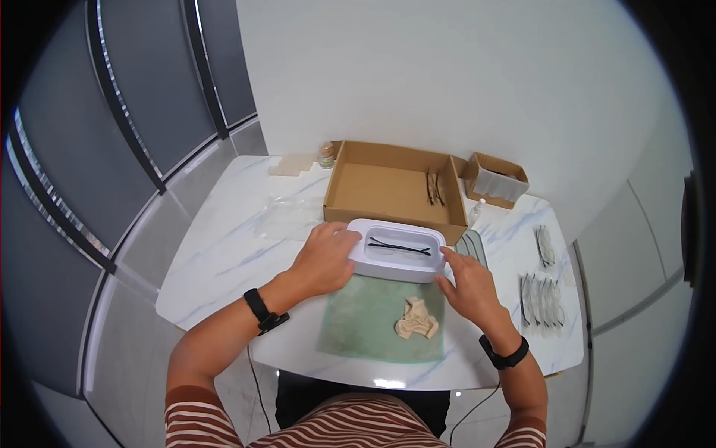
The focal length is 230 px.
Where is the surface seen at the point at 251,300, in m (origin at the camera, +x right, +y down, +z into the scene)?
(-0.152, 0.111, 0.322)

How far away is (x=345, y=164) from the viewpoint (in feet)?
2.26

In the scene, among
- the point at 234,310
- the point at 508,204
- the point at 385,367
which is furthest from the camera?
the point at 508,204

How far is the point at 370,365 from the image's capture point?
378mm

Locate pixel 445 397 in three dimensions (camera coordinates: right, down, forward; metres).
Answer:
(0.261, 0.456, 0.454)

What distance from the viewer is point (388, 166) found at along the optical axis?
66.9 centimetres

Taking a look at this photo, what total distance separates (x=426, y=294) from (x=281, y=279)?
11.75 inches

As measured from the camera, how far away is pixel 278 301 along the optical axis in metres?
0.32

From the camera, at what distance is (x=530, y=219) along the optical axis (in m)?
0.58

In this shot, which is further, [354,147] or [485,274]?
[354,147]

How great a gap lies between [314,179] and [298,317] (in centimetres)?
39.8

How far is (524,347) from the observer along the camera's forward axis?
0.829 feet

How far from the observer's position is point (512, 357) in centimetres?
24.7

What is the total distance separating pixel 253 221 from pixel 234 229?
5.7cm

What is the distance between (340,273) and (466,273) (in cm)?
20.3

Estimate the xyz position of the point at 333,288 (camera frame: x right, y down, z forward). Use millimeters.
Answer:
(-25, 97, 365)

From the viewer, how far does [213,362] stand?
0.785ft

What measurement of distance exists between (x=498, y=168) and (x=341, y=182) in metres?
0.48

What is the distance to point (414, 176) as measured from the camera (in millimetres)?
660

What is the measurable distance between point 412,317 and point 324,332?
174 mm

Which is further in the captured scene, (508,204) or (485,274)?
(508,204)

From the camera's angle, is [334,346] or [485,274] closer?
[485,274]

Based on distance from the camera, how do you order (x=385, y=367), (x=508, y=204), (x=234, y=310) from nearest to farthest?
(x=234, y=310) < (x=385, y=367) < (x=508, y=204)
